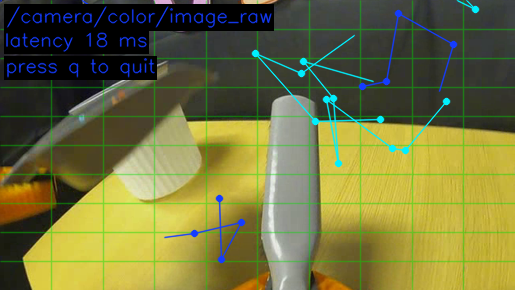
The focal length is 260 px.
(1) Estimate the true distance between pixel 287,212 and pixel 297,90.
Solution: 48cm
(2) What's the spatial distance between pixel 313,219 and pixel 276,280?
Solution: 4cm
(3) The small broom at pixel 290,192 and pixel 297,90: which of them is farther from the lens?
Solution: pixel 297,90
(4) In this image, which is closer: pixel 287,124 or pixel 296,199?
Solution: pixel 296,199
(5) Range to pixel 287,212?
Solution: 12cm
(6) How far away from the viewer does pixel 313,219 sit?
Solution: 11cm
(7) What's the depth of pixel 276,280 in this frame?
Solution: 10cm
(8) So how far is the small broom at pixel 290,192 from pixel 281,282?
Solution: 5cm
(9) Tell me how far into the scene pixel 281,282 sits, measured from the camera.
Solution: 10cm
